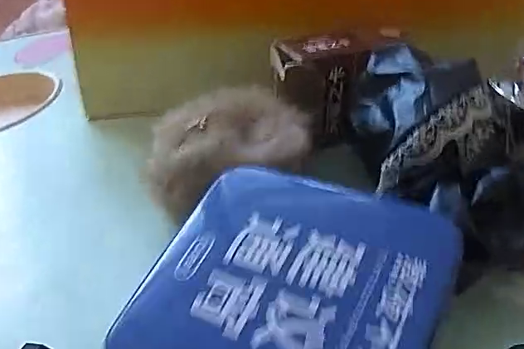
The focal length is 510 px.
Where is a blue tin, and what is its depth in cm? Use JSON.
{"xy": [296, 313], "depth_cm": 10.0}
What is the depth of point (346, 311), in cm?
9.9
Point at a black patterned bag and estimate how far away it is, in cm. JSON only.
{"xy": [453, 139], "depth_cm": 13.3}
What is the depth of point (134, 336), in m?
0.101
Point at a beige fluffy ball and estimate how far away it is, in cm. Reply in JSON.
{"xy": [221, 147], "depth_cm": 14.7}
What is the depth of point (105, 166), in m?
0.193
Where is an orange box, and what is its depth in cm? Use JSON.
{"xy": [321, 15], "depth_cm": 20.2}
